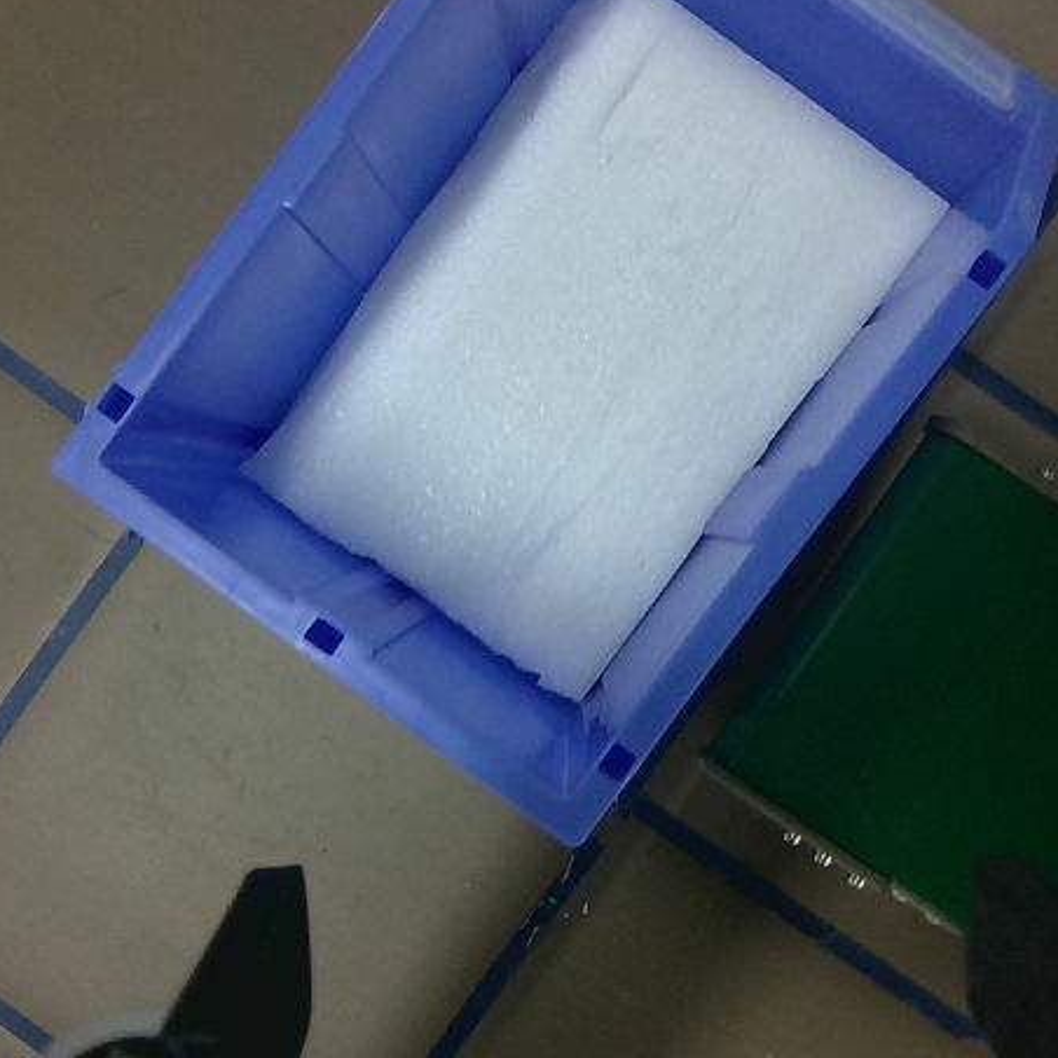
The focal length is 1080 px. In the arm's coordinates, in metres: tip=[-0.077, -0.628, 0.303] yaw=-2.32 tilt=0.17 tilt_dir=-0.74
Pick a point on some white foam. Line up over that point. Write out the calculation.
White foam: at (661, 239)
Going straight down, the gripper lands at: (584, 682)
Gap right in the image ~ 0.034 m
Gap up in the image ~ 0.176 m
Image right, in the arm's axes = (cos(yaw), sin(yaw)) = (cos(-2.32), sin(-2.32)) = (-0.681, -0.732)
Image up, in the arm's axes = (-sin(yaw), cos(yaw)) = (0.732, -0.681)
Move = gap right * image right + gap up * image up = 0.034 * (-0.681, -0.732) + 0.176 * (0.732, -0.681) = (0.106, -0.145) m
New position = tip + move = (-0.077, -0.628) + (0.106, -0.145) = (0.029, -0.773) m
Length of the move = sqrt(0.106**2 + (-0.145)**2) = 0.180 m
Lined up already (within 0.02 m)? 0.180 >= 0.02, so no
